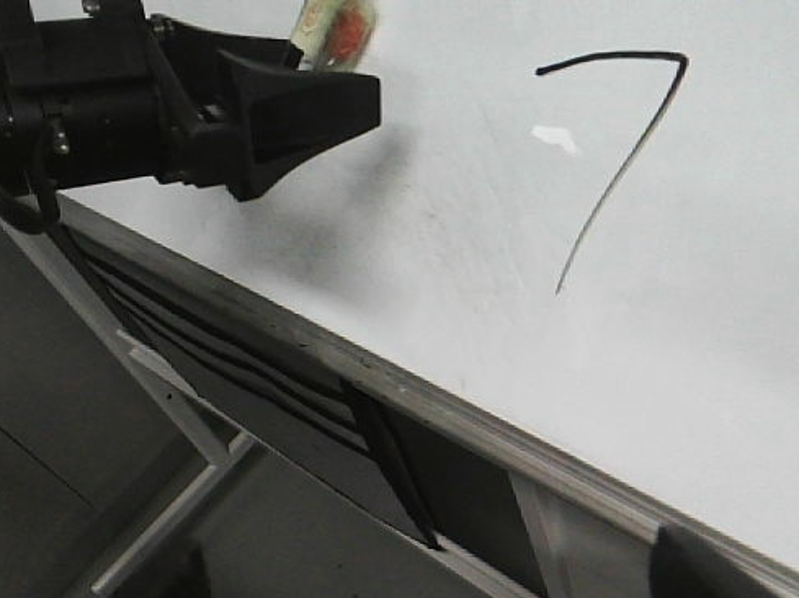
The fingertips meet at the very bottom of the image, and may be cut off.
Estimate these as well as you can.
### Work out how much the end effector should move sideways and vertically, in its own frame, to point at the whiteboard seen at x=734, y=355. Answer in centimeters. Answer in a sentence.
In the gripper's own frame, pointing the fingers straight at the whiteboard seen at x=734, y=355 calls for a shift of 11.5 centimeters to the right and 2.6 centimeters down.

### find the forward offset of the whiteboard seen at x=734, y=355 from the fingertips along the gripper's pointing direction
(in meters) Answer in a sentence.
Moving straight along its axis, the tool tip reaches the level of the whiteboard seen at x=734, y=355 after 0.179 meters.

